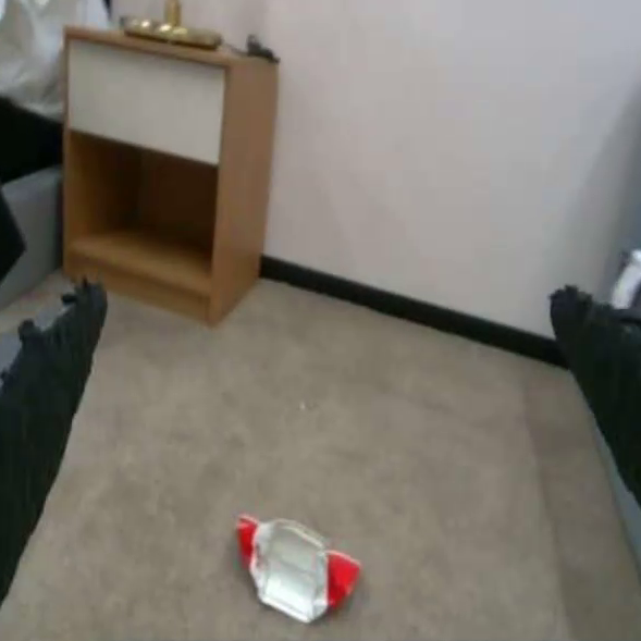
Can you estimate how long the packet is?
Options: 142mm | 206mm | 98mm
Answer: 142mm
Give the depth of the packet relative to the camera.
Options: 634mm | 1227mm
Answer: 634mm
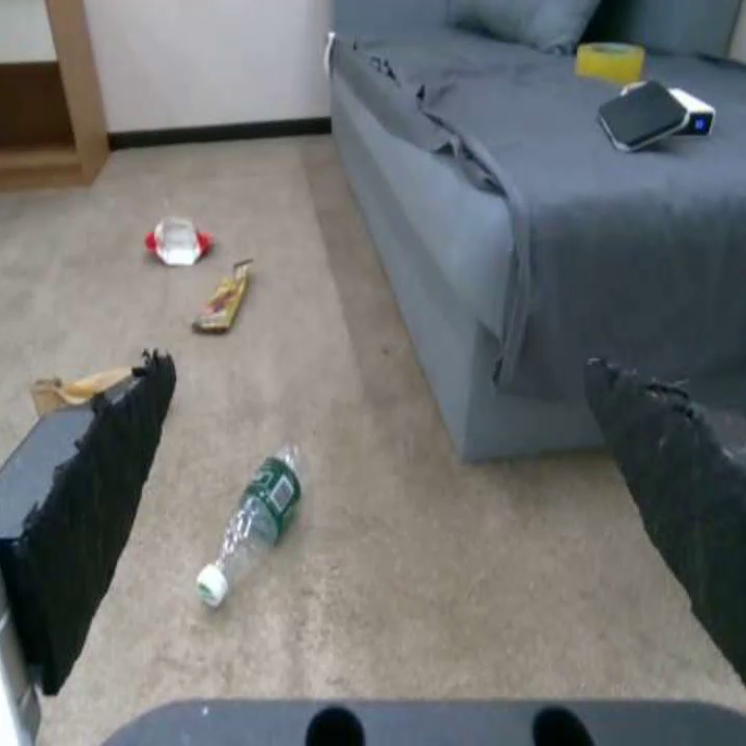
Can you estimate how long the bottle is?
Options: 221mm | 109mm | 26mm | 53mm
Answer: 221mm
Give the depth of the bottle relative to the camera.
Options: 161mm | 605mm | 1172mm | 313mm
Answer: 605mm
